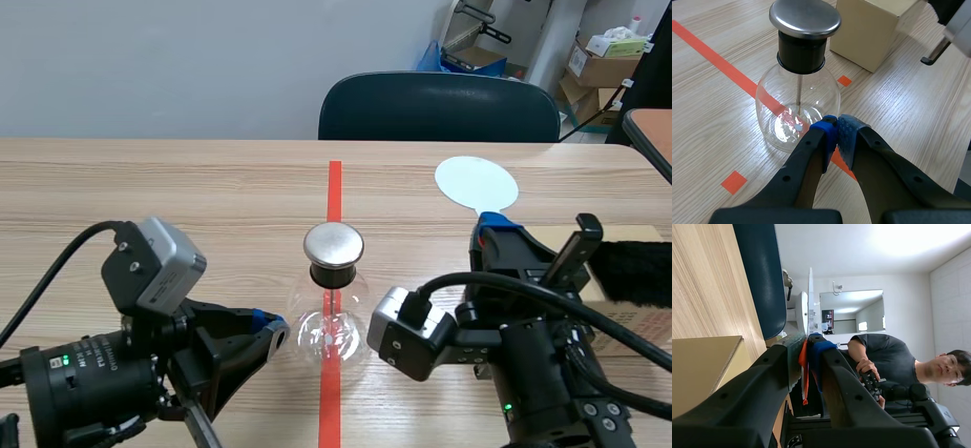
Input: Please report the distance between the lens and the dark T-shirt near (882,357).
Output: Approx. 102.4 centimetres.
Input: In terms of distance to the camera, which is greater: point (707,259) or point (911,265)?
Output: Point (911,265).
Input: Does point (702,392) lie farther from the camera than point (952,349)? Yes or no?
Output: No.
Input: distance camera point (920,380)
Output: Approx. 103.2 centimetres.
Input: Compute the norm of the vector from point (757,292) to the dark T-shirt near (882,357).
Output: Approx. 76.1 centimetres.
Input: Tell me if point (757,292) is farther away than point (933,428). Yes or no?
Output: No.
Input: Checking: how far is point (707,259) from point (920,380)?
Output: Approx. 110.7 centimetres.
